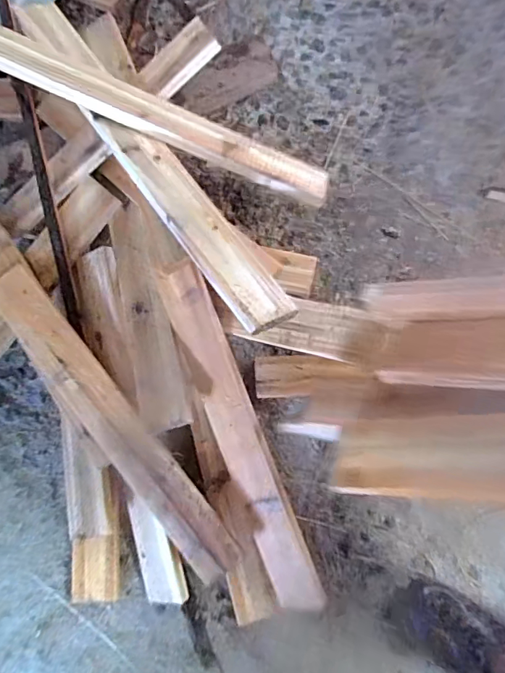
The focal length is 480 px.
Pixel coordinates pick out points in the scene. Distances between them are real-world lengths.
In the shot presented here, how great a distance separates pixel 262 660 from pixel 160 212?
2.036 ft

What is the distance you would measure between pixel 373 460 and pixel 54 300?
482 mm

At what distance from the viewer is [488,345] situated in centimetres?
37.2

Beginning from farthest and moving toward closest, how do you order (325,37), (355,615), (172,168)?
(325,37)
(355,615)
(172,168)

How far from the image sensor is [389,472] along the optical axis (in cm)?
39.0

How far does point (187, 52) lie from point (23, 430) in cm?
58.3

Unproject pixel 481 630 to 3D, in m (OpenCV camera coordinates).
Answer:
(0.297, 0.381, 0.612)

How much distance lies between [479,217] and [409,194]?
0.394 feet

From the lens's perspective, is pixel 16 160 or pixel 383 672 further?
pixel 16 160

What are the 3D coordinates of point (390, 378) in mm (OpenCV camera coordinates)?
(122, 37, 419)

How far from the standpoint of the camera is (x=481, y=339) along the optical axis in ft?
1.236

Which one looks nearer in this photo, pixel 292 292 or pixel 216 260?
pixel 216 260

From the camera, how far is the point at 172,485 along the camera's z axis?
61.2cm

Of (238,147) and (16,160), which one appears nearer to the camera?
(238,147)

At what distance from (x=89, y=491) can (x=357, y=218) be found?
1.916 feet

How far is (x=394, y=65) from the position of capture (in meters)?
0.851

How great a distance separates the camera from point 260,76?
0.794m

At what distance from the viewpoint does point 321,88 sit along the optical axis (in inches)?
33.12

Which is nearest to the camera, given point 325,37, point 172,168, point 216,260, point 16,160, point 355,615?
point 216,260

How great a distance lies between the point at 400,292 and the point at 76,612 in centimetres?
61.9

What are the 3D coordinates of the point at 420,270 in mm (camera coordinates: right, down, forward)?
(271, -107, 768)

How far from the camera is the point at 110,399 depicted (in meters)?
0.624

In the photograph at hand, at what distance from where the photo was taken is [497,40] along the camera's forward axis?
0.865 m
